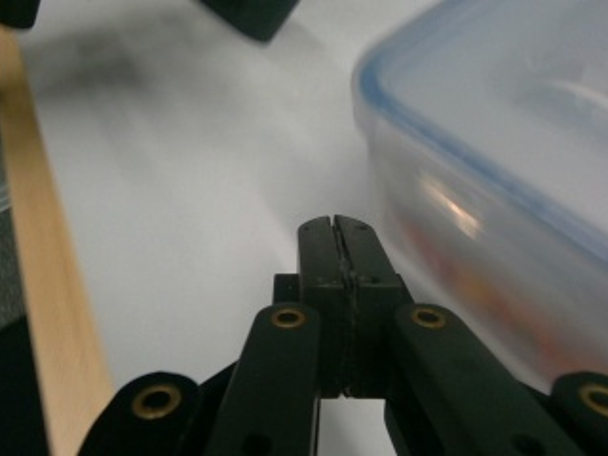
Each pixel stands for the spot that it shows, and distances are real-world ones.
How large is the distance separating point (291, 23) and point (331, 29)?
2.4 centimetres

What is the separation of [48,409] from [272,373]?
0.458 ft

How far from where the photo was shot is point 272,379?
0.192 feet

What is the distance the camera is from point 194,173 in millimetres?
183

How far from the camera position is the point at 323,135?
187 mm

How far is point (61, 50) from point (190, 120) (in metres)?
0.114

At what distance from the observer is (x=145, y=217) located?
172 millimetres

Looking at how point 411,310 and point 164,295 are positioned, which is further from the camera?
point 164,295

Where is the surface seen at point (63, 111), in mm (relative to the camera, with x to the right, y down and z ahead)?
(-127, -62, 214)

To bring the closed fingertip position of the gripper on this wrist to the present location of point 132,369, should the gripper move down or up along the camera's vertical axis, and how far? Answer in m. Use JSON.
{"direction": "down", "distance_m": 0.042}

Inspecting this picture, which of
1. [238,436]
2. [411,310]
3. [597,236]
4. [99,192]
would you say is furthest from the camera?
[99,192]

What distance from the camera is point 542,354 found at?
127 mm

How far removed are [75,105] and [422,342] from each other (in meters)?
0.221

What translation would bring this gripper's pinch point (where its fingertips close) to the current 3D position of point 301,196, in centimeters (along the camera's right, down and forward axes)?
(-0.8, -1.9, 5.8)

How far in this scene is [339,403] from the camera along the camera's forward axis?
12.5 cm

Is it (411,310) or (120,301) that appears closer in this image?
(411,310)

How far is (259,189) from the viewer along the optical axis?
0.174m

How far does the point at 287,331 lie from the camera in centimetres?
6.9

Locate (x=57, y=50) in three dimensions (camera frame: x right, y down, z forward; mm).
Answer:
(-148, -107, 244)

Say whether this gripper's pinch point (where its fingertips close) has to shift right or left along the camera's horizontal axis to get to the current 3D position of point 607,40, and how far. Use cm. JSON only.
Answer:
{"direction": "right", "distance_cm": 13.5}

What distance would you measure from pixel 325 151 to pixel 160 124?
84 mm

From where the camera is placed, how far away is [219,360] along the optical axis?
0.449 ft

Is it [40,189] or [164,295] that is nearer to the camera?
[164,295]

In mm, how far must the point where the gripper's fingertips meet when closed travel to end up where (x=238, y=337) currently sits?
52

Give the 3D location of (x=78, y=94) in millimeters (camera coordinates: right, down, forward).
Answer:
(-122, -72, 220)

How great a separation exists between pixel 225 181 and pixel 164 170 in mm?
30

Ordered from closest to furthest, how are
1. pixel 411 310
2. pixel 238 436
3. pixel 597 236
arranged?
pixel 238 436, pixel 411 310, pixel 597 236
